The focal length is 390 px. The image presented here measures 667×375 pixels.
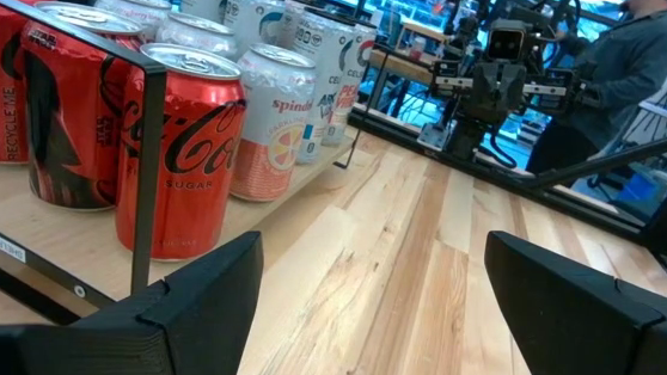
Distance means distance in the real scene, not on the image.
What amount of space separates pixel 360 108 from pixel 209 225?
64.2 cm

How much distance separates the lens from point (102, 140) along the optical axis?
0.23 meters

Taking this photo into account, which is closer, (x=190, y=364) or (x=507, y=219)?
(x=190, y=364)

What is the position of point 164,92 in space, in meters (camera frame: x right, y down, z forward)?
(-0.067, -0.038, 0.154)

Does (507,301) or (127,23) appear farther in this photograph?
(127,23)

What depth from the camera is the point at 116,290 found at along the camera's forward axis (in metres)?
0.22

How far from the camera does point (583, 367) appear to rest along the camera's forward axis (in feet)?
0.23

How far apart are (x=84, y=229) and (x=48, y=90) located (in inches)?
3.45

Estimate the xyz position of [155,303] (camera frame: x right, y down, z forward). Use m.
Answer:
(-0.030, 0.020, 0.066)

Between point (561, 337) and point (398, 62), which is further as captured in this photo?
point (398, 62)

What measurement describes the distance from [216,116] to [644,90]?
1956 millimetres

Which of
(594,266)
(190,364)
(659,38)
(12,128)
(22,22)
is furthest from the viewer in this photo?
(659,38)

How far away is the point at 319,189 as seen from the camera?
50.0cm

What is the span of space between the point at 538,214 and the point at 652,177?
323.3cm

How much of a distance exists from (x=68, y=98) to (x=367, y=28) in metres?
0.28

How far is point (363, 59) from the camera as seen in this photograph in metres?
0.42

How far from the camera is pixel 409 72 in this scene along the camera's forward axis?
2.11 m

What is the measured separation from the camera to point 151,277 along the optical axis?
0.23 meters

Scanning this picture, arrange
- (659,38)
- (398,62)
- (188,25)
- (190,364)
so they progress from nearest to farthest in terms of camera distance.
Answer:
(190,364)
(188,25)
(659,38)
(398,62)

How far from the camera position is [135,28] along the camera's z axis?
0.747 feet

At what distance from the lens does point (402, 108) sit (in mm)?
3033

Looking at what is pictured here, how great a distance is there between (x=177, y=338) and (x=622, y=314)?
0.235 feet

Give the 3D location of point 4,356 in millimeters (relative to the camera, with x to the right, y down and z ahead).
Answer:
(-31, 16, 37)
